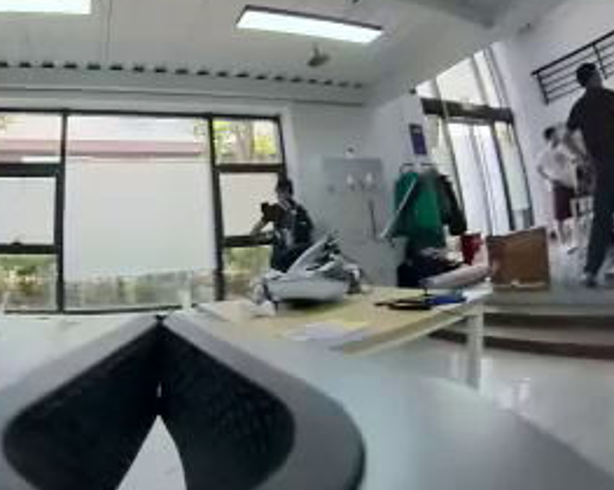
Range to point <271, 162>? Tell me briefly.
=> The range from the camera to point <271, 162> is 417.3 cm.
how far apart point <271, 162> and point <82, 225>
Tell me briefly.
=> distance from point <271, 162> to point <82, 225> is roughly 229.3 cm
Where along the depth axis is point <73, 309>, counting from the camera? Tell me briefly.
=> Point <73, 309> sits 297.9 cm from the camera.
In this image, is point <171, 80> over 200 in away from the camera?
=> nope
